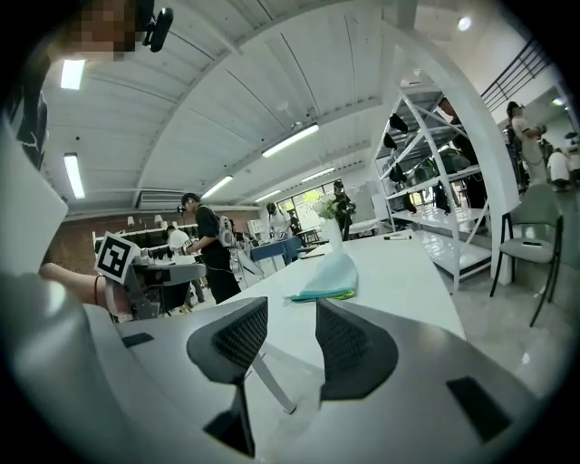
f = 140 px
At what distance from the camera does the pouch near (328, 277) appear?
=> 13.7in
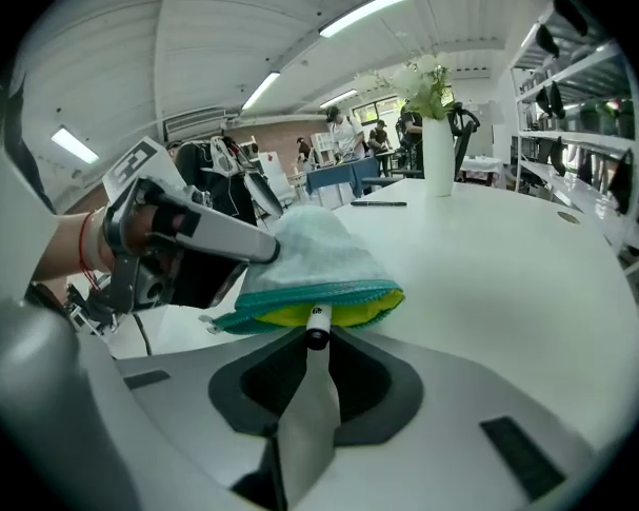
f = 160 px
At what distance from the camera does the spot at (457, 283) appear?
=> 5.3in
